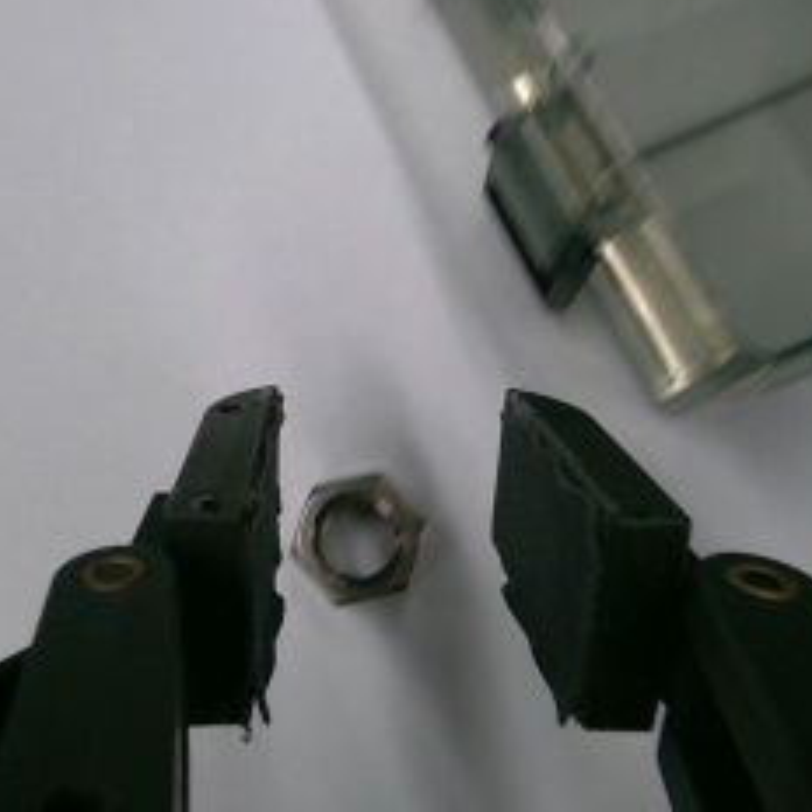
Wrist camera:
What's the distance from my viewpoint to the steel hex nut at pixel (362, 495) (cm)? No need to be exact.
Around 13 centimetres.
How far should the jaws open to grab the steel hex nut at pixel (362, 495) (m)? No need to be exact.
0.02 metres, roughly.
